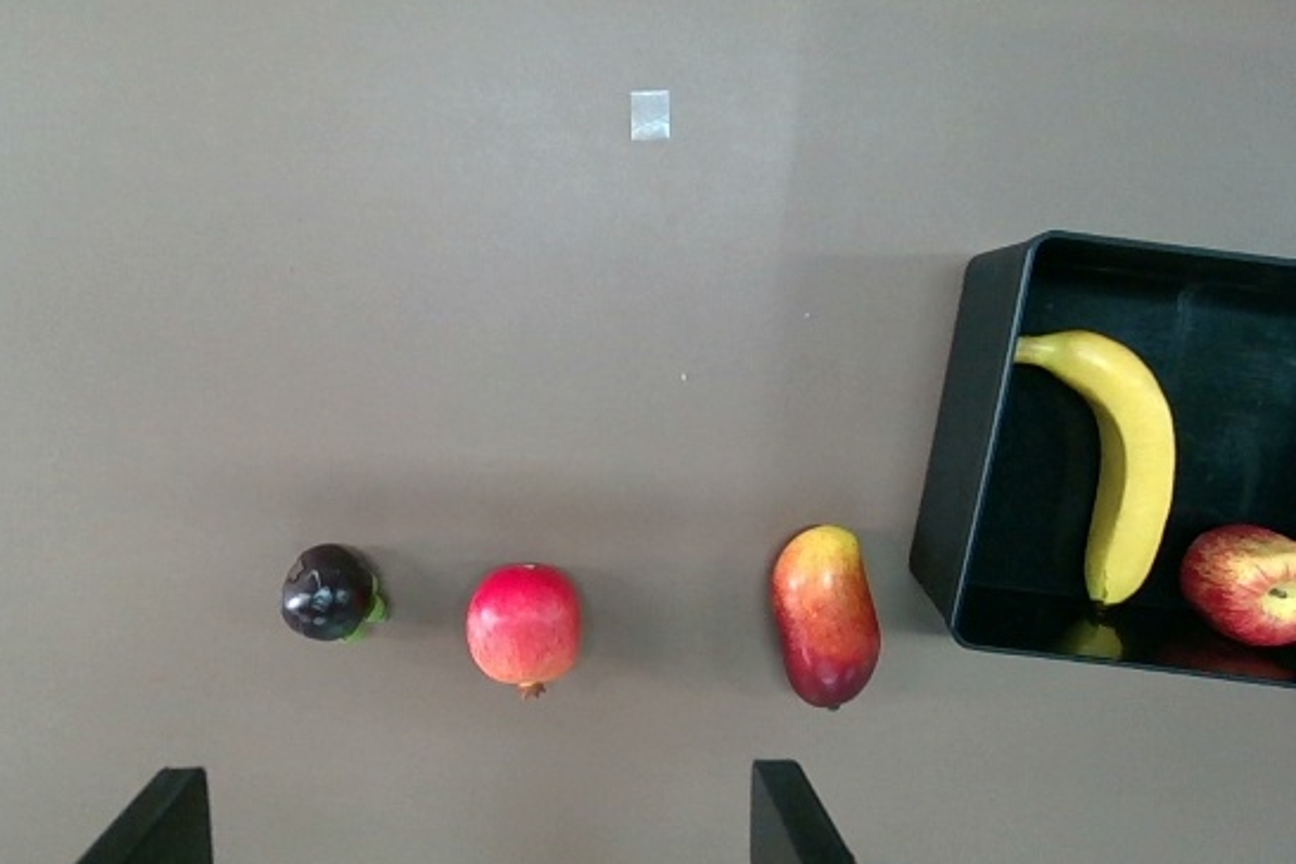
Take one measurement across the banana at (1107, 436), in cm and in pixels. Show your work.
Actual size ≈ 16.6 cm
Endpoints: (1075, 331), (1150, 571)
Size in pixels = √((1150 - 1075)² + (571 - 331)²) = 251 px
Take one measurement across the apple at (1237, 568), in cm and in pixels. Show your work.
Actual size ≈ 7.5 cm
Endpoints: (1237, 525), (1237, 642)
Size in pixels = 642 - 525 = 117 px
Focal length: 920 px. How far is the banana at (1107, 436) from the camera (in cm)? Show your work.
Distance from the camera = focal length · actual size / size in pixels = 920 · 16.6 / 251 = 60.8 cm
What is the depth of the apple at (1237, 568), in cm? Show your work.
Distance from the camera = focal length · actual size / size in pixels = 920 · 7.5 / 117 = 59.0 cm
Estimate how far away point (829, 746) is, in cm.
65.3
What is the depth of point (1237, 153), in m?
0.572
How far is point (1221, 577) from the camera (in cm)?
57.8
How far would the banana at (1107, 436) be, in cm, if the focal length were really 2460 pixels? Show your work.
Distance from the camera = focal length · actual size / size in pixels = 2460 · 16.6 / 251 = 162.7 cm
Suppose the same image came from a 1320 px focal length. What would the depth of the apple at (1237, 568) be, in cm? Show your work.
Distance from the camera = focal length · actual size / size in pixels = 1320 · 7.5 / 117 = 84.6 cm
